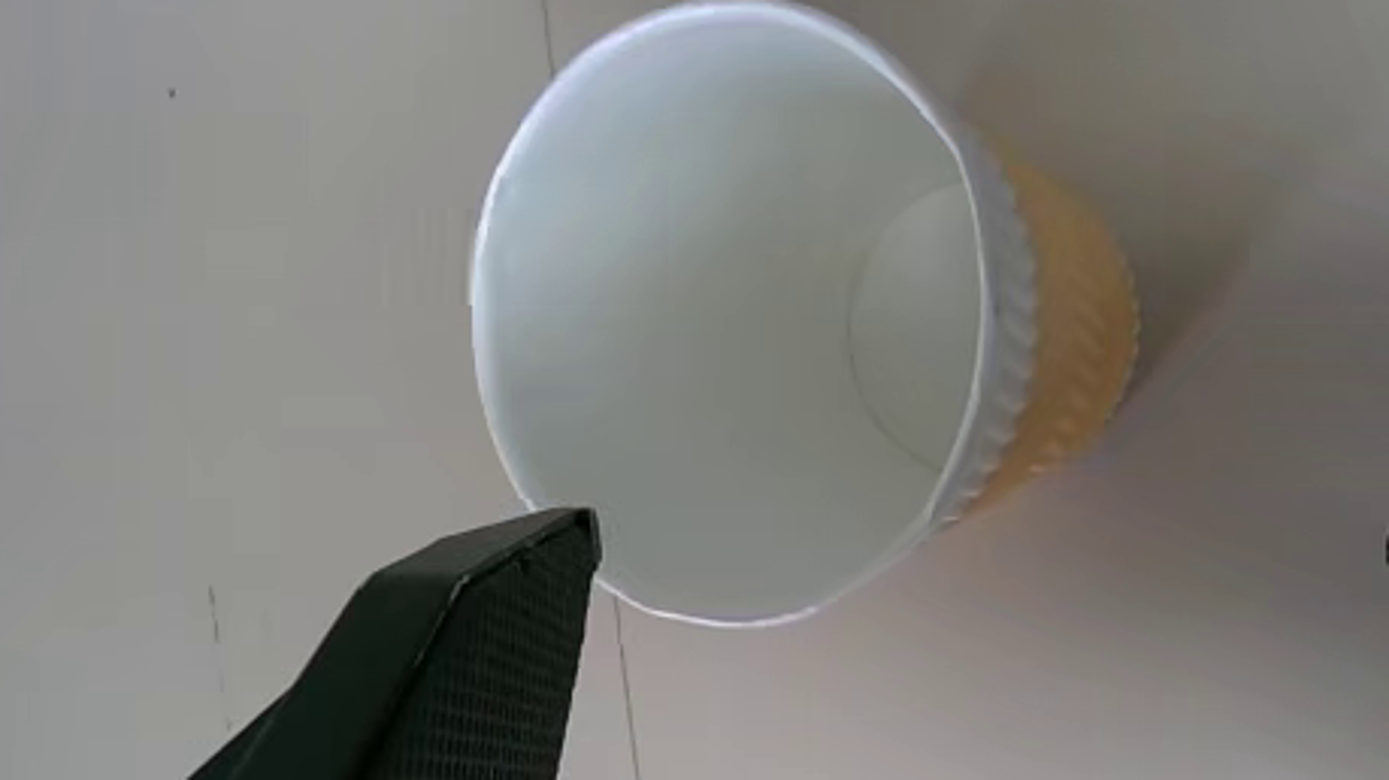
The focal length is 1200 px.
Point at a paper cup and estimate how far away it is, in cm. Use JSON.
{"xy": [785, 331], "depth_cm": 21.1}
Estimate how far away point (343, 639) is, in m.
0.071
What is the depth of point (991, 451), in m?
0.146
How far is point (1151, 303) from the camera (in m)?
0.208
